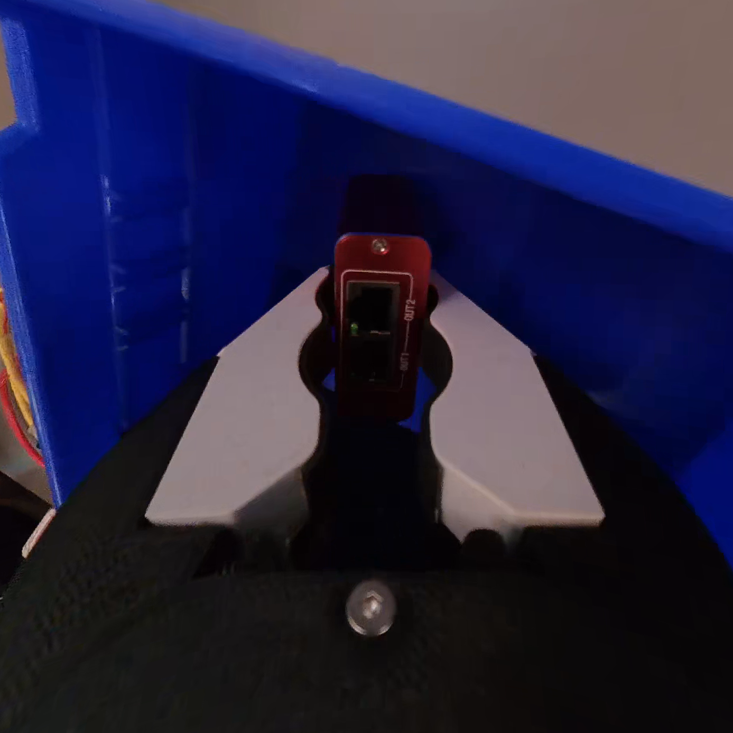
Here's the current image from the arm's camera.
Question: How far back from the lens is the spot at <483, 343>?
[A] 7.5 inches
[B] 3.8 inches
[C] 14.8 inches
Answer: B

Question: In this photo, does the spot at <178, 145> lie less than 11 inches from the point the shot was taken from?
[A] Yes
[B] No
Answer: A

Question: What's the distance to the blue bin located at <364, 112> from the camera position?
[A] 1.4 inches
[B] 2.1 inches
Answer: B

Question: Let me know the depth of the spot at <308, 334>.
[A] 7.0 inches
[B] 12.7 inches
[C] 3.9 inches
[D] 22.9 inches
Answer: C

Question: Which lies at a shorter distance from the camera: the red switch located at <381, 321> or the spot at <729, 664>?
[A] the spot at <729, 664>
[B] the red switch located at <381, 321>
Answer: A

Question: Is it the spot at <502, 277> or the spot at <156, 70> that's farther from the camera?
[A] the spot at <156, 70>
[B] the spot at <502, 277>
Answer: B

Question: The spot at <451, 538> is how far from the camera?
[A] 3.8 inches
[B] 7.7 inches
Answer: B

